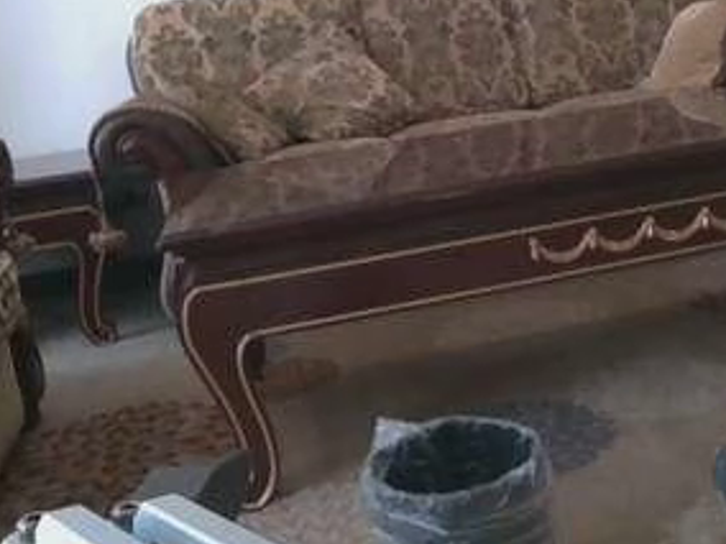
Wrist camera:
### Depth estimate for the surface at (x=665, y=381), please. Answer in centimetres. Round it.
204 cm

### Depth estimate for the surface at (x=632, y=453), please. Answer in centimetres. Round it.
175 cm

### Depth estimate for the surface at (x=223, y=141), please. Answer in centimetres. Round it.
289 cm

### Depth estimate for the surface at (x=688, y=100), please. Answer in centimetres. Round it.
244 cm

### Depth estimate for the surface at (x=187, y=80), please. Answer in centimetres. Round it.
306 cm

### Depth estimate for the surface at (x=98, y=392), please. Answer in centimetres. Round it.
256 cm

